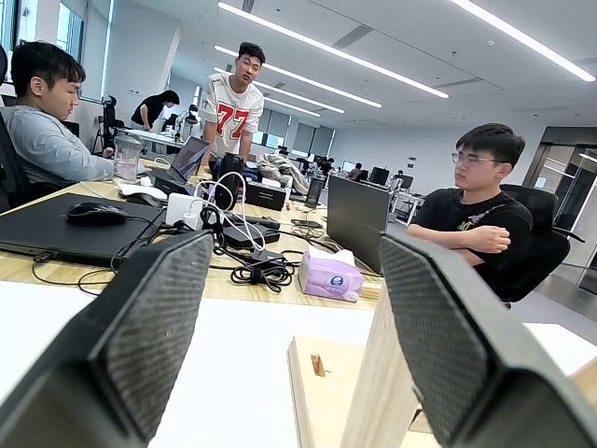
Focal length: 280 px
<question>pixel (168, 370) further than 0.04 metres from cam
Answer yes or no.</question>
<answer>Yes.</answer>
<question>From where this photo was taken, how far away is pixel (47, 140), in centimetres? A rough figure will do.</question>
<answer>91 centimetres.</answer>
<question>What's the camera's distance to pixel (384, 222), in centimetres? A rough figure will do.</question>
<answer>76 centimetres.</answer>
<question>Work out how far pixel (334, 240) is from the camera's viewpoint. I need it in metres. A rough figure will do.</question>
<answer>1.03 metres.</answer>
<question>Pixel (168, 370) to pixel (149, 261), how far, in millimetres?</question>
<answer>28 millimetres.</answer>
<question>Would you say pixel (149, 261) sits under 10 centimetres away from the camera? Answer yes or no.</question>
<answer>Yes.</answer>
